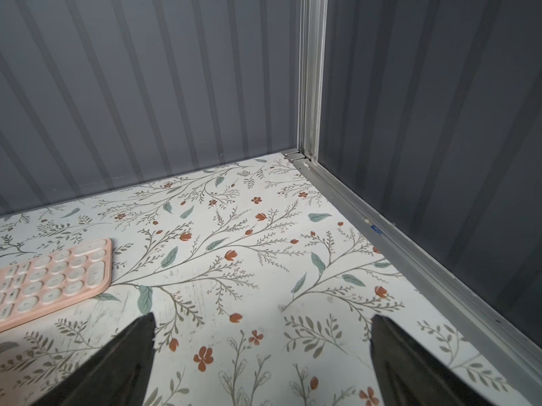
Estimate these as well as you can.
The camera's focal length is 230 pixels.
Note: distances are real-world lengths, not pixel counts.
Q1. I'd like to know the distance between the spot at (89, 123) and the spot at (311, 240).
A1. It comes to 41.7 cm.

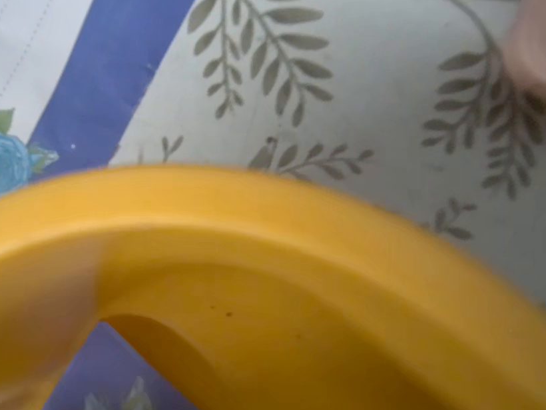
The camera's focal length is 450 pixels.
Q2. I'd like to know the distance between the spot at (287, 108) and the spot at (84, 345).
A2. It comes to 7.0 cm.

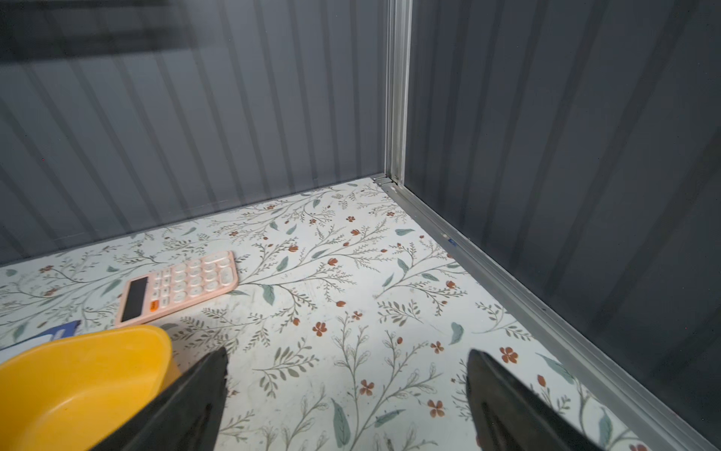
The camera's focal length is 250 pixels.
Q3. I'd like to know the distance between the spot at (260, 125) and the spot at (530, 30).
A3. It comes to 44.8 cm.

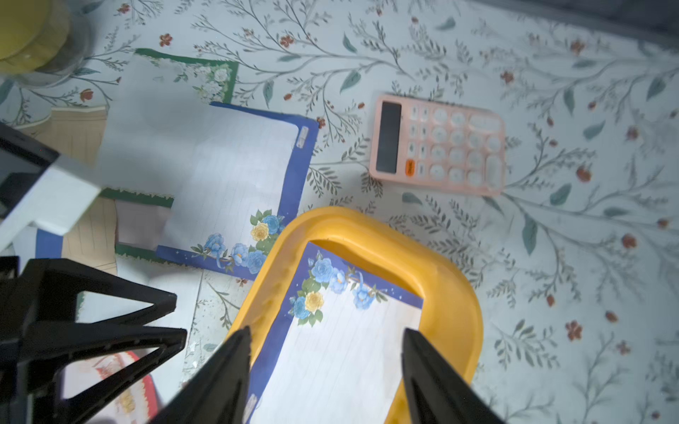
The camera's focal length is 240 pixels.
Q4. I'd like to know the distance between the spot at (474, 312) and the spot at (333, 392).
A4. It comes to 14.0 cm.

